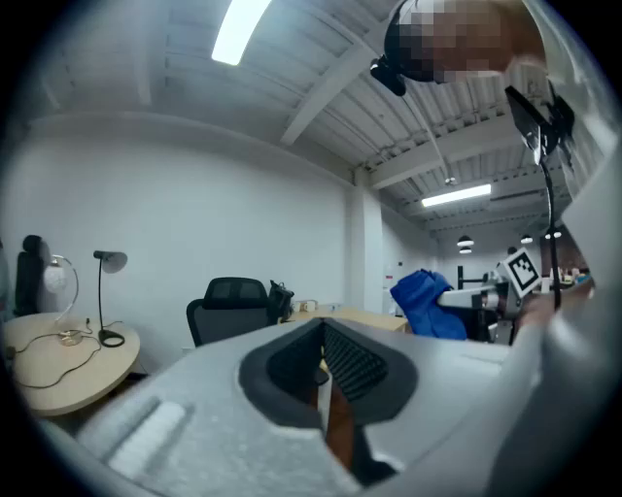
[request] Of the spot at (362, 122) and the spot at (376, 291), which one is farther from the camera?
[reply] That would be the spot at (376, 291).
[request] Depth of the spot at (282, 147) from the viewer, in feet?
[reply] I'd estimate 4.5 feet.
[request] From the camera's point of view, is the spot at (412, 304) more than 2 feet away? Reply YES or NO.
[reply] NO
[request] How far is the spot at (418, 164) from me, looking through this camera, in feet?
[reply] Close to 4.9 feet.
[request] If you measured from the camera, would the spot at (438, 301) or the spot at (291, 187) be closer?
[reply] I'd say the spot at (438, 301).
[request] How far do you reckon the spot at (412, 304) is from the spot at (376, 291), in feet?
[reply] The distance is about 6.5 feet.
